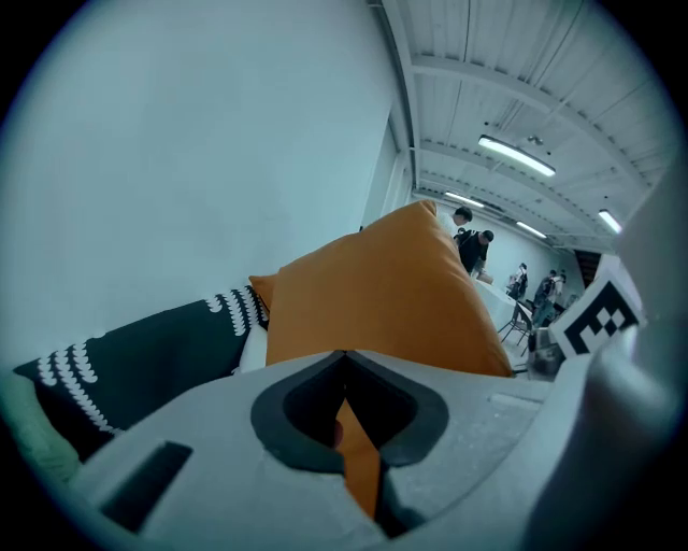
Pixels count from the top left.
spatial distance the surface at (x=380, y=164) to the surface at (x=309, y=153):
172 centimetres.
camera depth of the pillow at (x=376, y=301):
16 centimetres.
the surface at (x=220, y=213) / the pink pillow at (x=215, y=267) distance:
Pink pillow not found.
